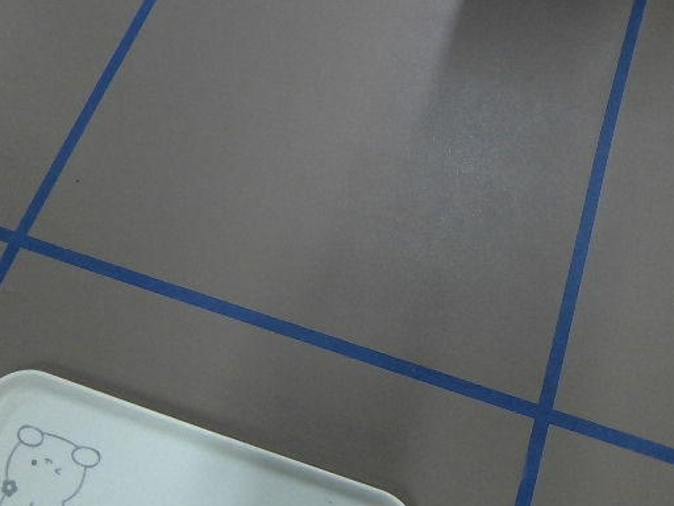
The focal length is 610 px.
Please estimate how far the point at (585, 455) lies from the point at (527, 178). Report lengths in cm.
20.2 centimeters
The point at (202, 24) and the point at (585, 455): which one is nearer to the camera?
the point at (585, 455)
Find the distance between the point at (670, 174) and the camera. Report lengths in cm.
45.6 centimeters
Please tell me the depth of the point at (304, 185) as seen from the camera. Report lengths in cm.
46.8 centimeters
Distance of the point at (49, 56) from the lens? Report lengths in cm.
51.2 centimeters
78 centimeters: is the point at (606, 13) farther than that from the camera?
no
Find the depth of the point at (527, 178). Report lengths in cm.
46.1 centimeters
